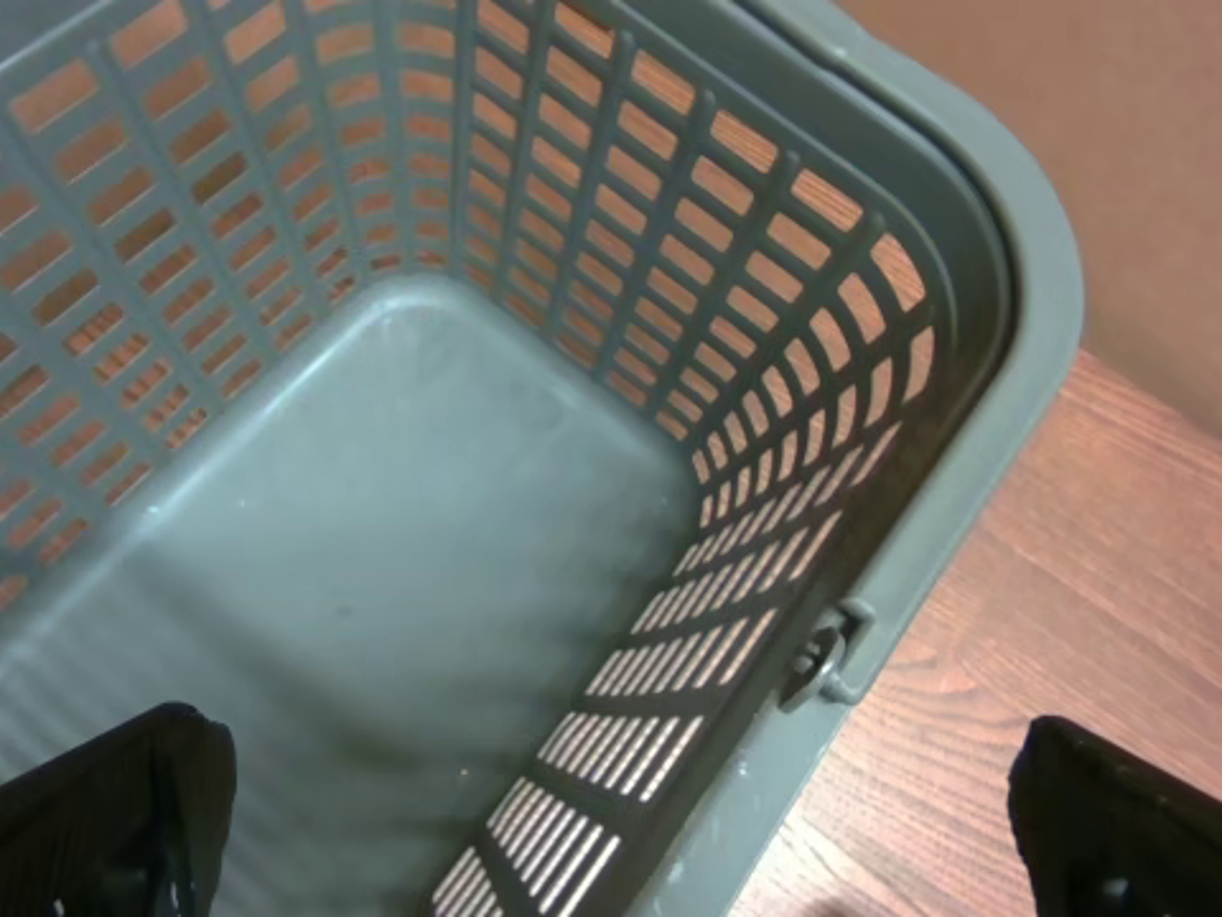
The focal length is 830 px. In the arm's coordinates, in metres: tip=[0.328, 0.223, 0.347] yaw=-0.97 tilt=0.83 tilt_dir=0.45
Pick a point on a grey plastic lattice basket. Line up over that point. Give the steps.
Grey plastic lattice basket: pixel (490, 329)
Spot straight below the gripper: (490, 769)
Error right in the picture ≈ -0.017 m
Error up in the picture ≈ 0.236 m
Picture right, in the arm's axes = (cos(yaw), sin(yaw)) = (cos(-0.97), sin(-0.97)) = (0.565, -0.825)
Picture up, in the arm's axes = (-sin(yaw), cos(yaw)) = (0.825, 0.565)
Move = error right * picture right + error up * picture up = -0.017 * (0.565, -0.825) + 0.236 * (0.825, 0.565) = (0.185, 0.147) m
Goal = tip + move = (0.328, 0.223) + (0.185, 0.147) = (0.513, 0.370) m
Length of the move = sqrt(0.185^2 + 0.147^2) = 0.236 m
Lined up before moving (within 0.02 m)? 0.236 >= 0.02, so no
